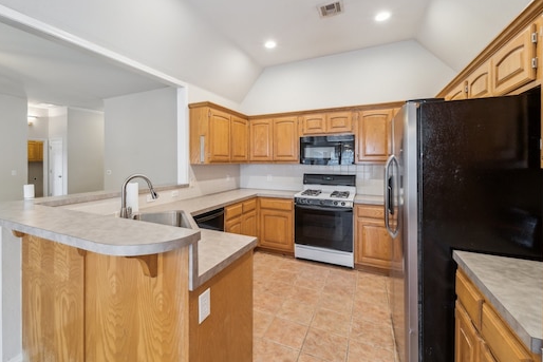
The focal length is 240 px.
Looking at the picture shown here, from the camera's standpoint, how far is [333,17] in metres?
2.76

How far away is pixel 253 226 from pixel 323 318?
5.38 ft

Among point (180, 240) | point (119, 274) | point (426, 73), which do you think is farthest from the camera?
point (426, 73)

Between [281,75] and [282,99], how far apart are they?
43 centimetres

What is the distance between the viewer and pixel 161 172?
446 centimetres

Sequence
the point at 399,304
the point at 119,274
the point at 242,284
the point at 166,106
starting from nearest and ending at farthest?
the point at 119,274
the point at 242,284
the point at 399,304
the point at 166,106

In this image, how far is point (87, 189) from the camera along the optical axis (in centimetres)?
682

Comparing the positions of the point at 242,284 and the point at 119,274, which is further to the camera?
the point at 242,284

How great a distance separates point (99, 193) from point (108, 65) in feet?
7.58

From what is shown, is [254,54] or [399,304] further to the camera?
[254,54]

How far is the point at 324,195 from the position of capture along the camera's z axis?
3515mm

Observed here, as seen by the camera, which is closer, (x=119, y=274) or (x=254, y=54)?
(x=119, y=274)

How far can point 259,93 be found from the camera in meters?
4.31

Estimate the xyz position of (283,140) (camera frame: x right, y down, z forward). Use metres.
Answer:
(0.16, -0.66, 3.81)

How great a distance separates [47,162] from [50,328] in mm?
7592

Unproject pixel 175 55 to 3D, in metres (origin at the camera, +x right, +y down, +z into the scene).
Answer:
(-1.19, -1.54, 2.71)

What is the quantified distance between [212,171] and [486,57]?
3.32m

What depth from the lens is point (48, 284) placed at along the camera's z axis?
1.35m

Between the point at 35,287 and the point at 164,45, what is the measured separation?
2491mm

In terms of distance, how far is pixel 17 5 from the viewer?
4.73ft

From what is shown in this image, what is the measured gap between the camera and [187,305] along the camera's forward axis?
38.7 inches

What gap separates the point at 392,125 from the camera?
7.13ft

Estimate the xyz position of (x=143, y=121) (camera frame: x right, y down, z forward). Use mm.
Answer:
(-2655, -1218, 4550)
